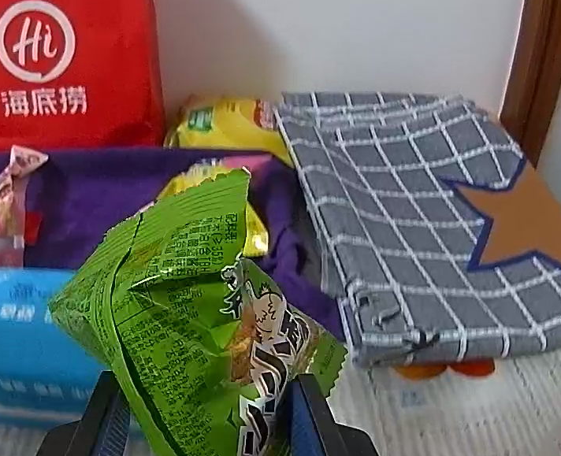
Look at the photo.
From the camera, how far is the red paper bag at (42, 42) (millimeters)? Approx. 394 mm.
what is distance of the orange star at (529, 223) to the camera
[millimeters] Approx. 409 mm.
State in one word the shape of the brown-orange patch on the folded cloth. Star
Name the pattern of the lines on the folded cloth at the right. White checked grid
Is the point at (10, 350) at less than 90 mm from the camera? No.
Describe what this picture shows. A gripper holds a green snack packet in front of a purple container with other packets in it, with a red bag, a light blue package and a folded grey cloth nearby.
